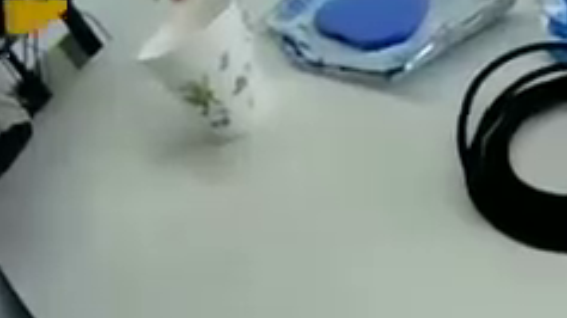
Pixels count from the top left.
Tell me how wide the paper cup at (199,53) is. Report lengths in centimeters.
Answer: 6.4
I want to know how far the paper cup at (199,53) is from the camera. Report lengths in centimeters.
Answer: 28.9
